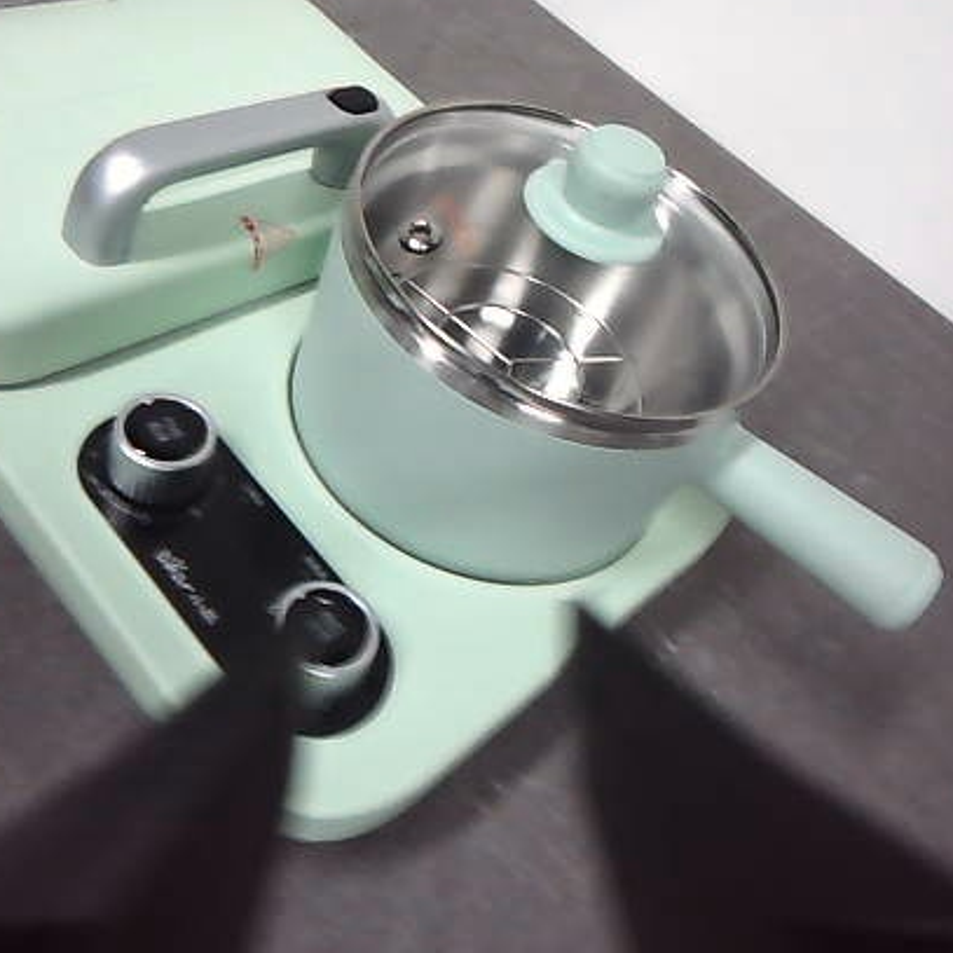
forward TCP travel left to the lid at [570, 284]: 262 mm
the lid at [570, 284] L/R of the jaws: right
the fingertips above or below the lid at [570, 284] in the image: below
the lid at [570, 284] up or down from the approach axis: down
